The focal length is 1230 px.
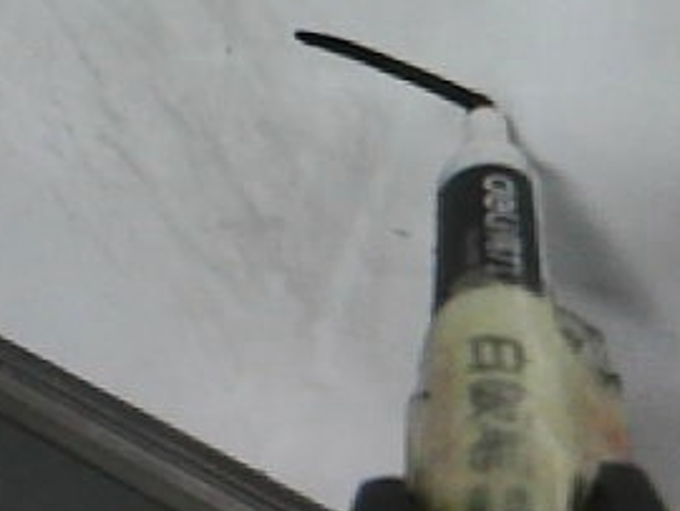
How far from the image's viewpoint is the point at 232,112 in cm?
22.2

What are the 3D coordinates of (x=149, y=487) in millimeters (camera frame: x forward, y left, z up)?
(276, 41, -50)

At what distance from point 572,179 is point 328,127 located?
0.046 metres

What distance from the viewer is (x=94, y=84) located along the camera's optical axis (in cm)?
23.9

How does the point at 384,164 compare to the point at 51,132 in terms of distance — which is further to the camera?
the point at 51,132

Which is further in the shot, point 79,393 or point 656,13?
point 79,393

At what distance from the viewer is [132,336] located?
0.869 ft

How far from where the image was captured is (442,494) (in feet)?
0.373

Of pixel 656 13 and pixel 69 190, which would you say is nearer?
pixel 656 13

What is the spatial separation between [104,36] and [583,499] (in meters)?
0.153

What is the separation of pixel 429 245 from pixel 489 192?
0.166ft

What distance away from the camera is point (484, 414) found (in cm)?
12.1

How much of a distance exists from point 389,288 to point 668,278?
0.177ft

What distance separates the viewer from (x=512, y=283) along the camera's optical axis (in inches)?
5.51

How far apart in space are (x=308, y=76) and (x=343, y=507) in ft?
0.295

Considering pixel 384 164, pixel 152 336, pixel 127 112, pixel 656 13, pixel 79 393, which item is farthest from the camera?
pixel 79 393

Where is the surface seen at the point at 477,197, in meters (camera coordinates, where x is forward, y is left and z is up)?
(0.157, -0.018, 0.007)

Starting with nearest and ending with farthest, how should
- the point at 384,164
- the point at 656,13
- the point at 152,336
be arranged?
the point at 656,13, the point at 384,164, the point at 152,336

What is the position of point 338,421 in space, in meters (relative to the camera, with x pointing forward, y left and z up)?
(0.239, 0.000, -0.032)

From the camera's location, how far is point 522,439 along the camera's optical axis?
118mm

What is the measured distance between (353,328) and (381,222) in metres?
0.024

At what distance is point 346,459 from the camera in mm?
242

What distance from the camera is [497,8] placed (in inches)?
7.08
